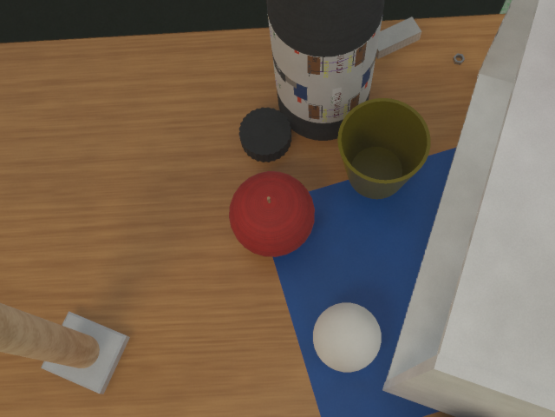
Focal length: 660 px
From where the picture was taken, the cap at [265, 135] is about 24.5 in away.
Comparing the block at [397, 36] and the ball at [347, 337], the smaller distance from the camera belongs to the ball.
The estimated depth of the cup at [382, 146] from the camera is 24.6 in.
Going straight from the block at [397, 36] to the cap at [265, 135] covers 6.5 in.
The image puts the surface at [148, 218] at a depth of 24.5 in.
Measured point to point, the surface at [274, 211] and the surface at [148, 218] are 5.6 in apart.
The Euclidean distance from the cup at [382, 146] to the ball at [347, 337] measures 7.7 in.
